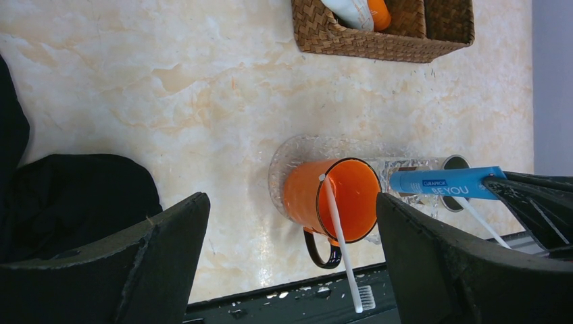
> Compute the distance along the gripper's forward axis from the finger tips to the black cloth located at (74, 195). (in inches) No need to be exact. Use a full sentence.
The approach depth from the fingertips to the black cloth located at (74, 195) is about 2 inches.
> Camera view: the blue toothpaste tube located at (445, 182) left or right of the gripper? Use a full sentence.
In this image, the blue toothpaste tube located at (445, 182) sits on the gripper's right.
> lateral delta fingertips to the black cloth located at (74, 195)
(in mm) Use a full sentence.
Taken left-right from the claw, the black cloth located at (74, 195) is located 175 millimetres left.
